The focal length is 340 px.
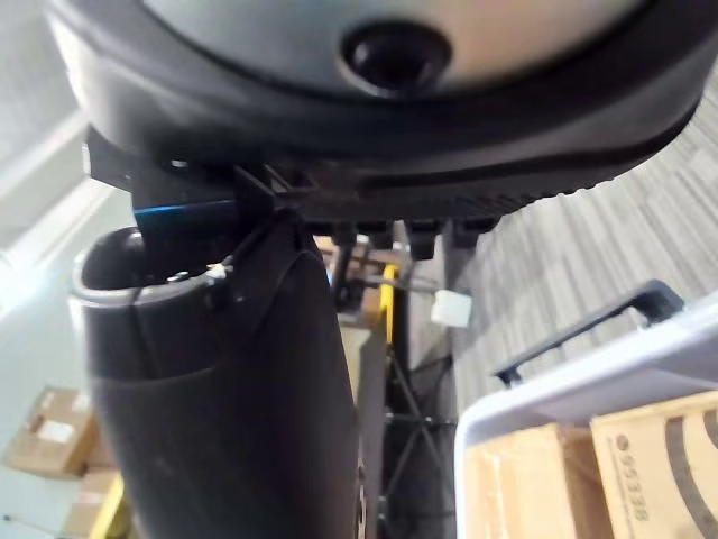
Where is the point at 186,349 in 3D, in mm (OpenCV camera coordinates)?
(-27, 11, 51)

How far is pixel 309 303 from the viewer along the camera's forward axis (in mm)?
67

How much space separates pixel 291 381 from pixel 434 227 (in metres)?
0.062

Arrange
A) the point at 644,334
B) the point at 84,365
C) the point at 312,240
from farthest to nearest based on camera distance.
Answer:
the point at 644,334 > the point at 312,240 > the point at 84,365

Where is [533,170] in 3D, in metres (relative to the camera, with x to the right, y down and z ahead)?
(0.033, -0.020, 0.067)

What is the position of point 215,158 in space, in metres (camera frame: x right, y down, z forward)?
(-0.027, -0.021, 0.061)

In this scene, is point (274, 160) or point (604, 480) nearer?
point (274, 160)

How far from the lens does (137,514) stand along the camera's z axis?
0.063 meters

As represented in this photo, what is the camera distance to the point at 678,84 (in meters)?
0.053

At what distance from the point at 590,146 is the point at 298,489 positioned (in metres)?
0.082

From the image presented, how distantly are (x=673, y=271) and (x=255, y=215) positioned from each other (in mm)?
927

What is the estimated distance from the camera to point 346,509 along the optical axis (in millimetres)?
78

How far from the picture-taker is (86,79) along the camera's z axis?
53 millimetres

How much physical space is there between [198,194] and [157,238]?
0.011 m

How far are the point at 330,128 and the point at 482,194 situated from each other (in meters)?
0.037

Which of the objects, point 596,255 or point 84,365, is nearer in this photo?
point 84,365

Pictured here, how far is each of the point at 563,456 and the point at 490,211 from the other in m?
0.218

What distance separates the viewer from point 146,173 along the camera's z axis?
0.062 meters

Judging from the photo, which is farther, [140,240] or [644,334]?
[644,334]

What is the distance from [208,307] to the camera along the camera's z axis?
51 millimetres

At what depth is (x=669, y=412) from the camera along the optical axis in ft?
0.567

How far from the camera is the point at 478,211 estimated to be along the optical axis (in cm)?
8.2

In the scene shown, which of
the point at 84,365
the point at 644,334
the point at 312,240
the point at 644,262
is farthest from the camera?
the point at 644,262
